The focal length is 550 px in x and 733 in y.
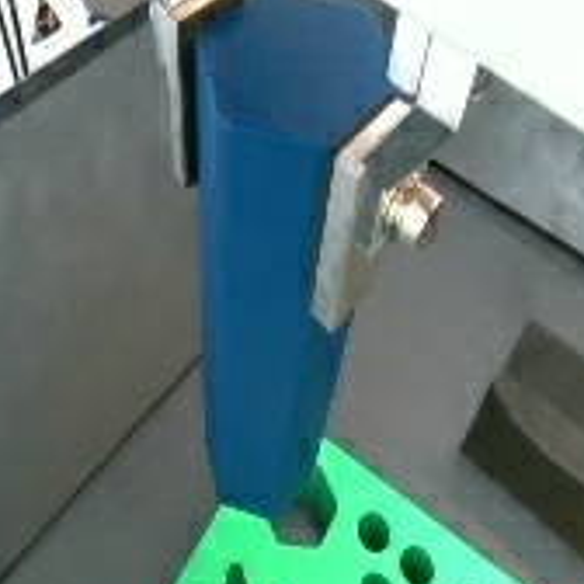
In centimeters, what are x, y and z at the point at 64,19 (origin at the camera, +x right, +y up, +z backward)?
(-24.4, 22.0, -57.0)

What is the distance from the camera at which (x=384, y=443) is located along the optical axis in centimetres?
46.3

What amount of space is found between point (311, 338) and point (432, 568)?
0.848ft

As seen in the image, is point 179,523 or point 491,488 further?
point 491,488

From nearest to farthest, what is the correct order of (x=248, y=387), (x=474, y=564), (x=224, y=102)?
(x=224, y=102) < (x=248, y=387) < (x=474, y=564)

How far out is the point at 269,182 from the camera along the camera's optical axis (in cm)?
12.8

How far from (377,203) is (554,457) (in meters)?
0.345

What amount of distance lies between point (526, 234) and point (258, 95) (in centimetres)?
53.9

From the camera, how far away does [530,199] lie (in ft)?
1.955

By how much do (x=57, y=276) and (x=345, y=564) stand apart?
26.8 cm

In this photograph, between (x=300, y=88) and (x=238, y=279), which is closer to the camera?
(x=300, y=88)

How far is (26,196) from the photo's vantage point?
39.8 centimetres

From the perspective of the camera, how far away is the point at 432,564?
36.5cm

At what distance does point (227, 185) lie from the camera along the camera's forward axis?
0.132 meters

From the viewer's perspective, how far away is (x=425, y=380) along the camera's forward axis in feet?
1.637

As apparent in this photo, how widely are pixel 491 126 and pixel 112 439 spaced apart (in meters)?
0.462

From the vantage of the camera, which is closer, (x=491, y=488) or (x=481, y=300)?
(x=491, y=488)

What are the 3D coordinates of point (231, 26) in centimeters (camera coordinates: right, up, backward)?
(-1.5, 5.0, -13.7)

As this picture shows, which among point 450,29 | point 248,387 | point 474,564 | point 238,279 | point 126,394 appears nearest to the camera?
point 450,29

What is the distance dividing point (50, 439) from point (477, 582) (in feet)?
1.037

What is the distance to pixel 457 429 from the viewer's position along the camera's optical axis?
475mm

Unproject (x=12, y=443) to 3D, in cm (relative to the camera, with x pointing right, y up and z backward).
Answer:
(-21.0, -8.5, -38.5)

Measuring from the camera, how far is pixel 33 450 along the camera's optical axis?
1.293 ft
